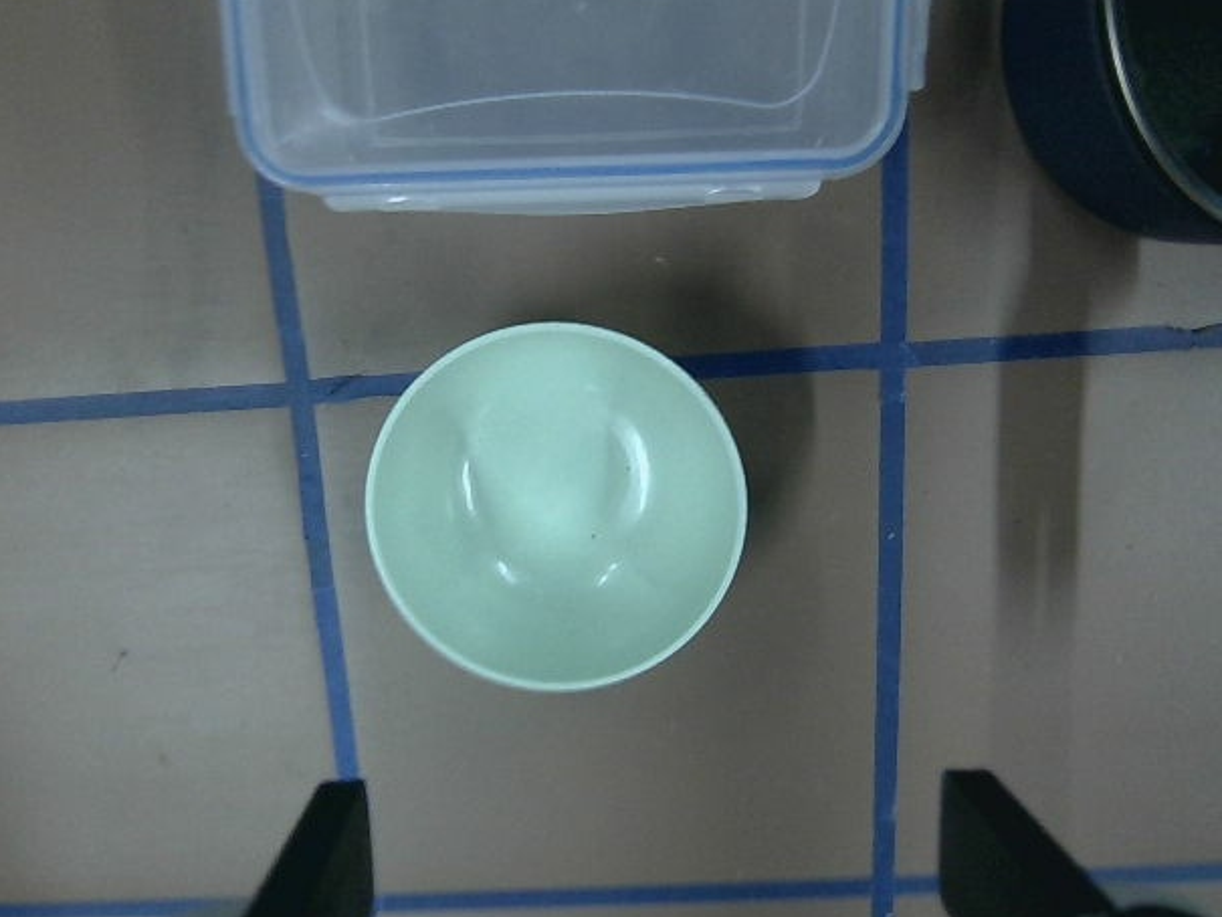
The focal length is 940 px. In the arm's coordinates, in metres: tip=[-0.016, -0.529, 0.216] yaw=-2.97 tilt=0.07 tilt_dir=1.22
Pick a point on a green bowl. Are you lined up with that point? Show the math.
Green bowl: at (556, 489)
Spot straight below the gripper: (633, 512)
Error right in the picture: about -0.031 m
Error up in the picture: about 0.009 m
Picture right, in the arm's axes = (cos(yaw), sin(yaw)) = (cos(-2.97), sin(-2.97)) = (-0.985, -0.171)
Picture up, in the arm's axes = (-sin(yaw), cos(yaw)) = (0.171, -0.985)
Move = error right * picture right + error up * picture up = -0.031 * (-0.985, -0.171) + 0.009 * (0.171, -0.985) = (0.032, -0.004) m
New position = tip + move = (-0.016, -0.529) + (0.032, -0.004) = (0.016, -0.533) m
Distance to move = sqrt(0.032^2 + (-0.004)^2) = 0.032 m
Lined up (within 0.02 m)? 0.032 >= 0.02, so no
